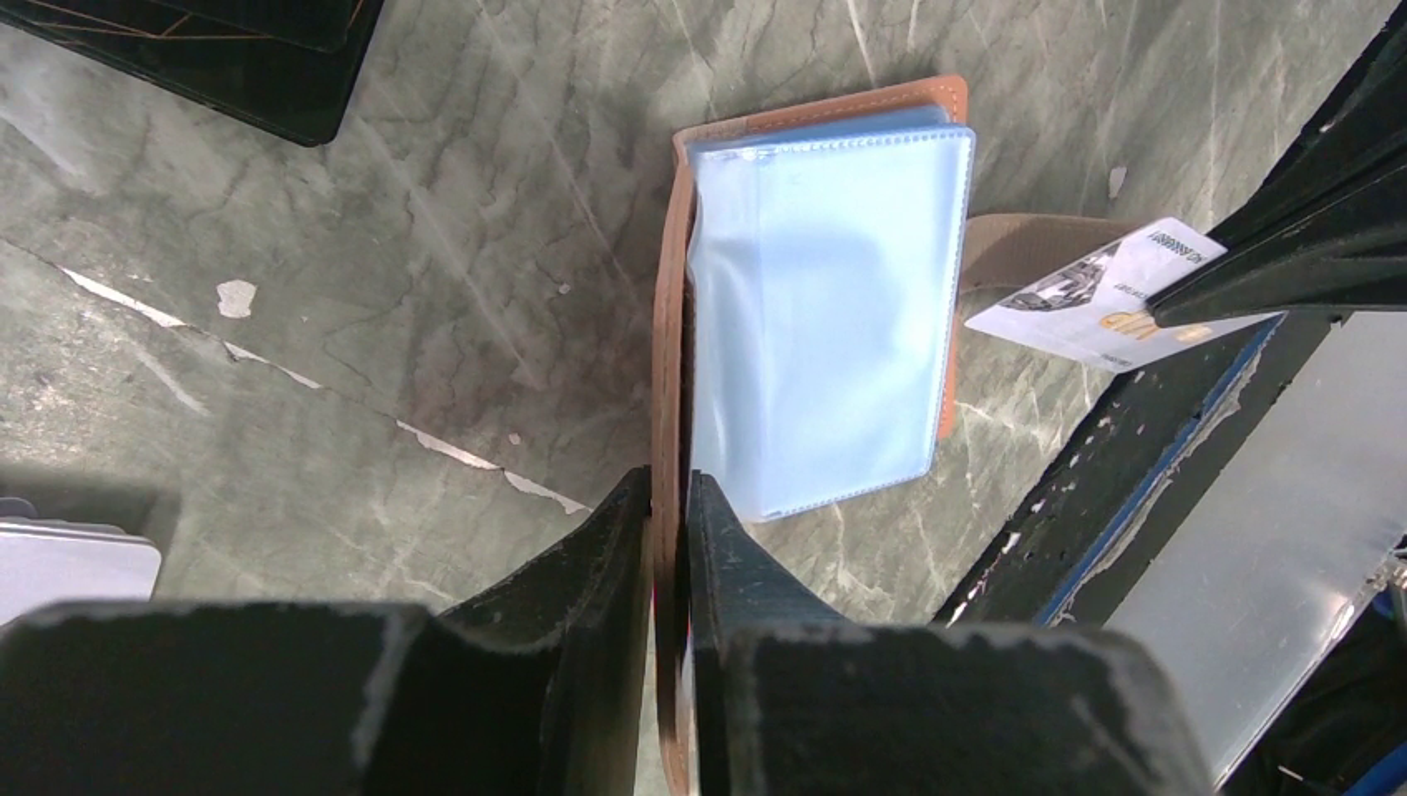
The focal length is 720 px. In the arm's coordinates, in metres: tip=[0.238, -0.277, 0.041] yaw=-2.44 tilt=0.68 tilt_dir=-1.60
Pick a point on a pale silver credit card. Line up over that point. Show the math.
Pale silver credit card: pixel (1095, 300)
Spot straight below the gripper: (615, 428)
Gap right in the image ≈ 0.118 m
Gap up in the image ≈ 0.027 m
Image right, in the arm's axes = (cos(yaw), sin(yaw)) = (cos(-2.44), sin(-2.44)) = (-0.764, -0.645)
Image up, in the arm's axes = (-sin(yaw), cos(yaw)) = (0.645, -0.764)
Move = gap right × image right + gap up × image up = 0.118 × (-0.764, -0.645) + 0.027 × (0.645, -0.764) = (-0.073, -0.097) m
New position = tip + move = (0.238, -0.277) + (-0.073, -0.097) = (0.165, -0.374) m
Distance to move = √((-0.073)² + (-0.097)²) = 0.121 m
Lined up already (within 0.02 m)? 0.121 ≥ 0.02, so no
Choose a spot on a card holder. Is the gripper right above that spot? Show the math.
Card holder: pixel (830, 315)
Spot straight below the gripper: (615, 428)
Gap right in the image ≈ 0.047 m
Gap up in the image ≈ 0.027 m
Image right, in the arm's axes = (cos(yaw), sin(yaw)) = (cos(-2.44), sin(-2.44)) = (-0.764, -0.645)
Image up, in the arm's axes = (-sin(yaw), cos(yaw)) = (0.645, -0.764)
Move = gap right × image right + gap up × image up = 0.047 × (-0.764, -0.645) + 0.027 × (0.645, -0.764) = (-0.018, -0.051) m
New position = tip + move = (0.238, -0.277) + (-0.018, -0.051) = (0.220, -0.328) m
Distance to move = √((-0.018)² + (-0.051)²) = 0.054 m
Lined up (within 0.02 m)? 0.054 ≥ 0.02, so no
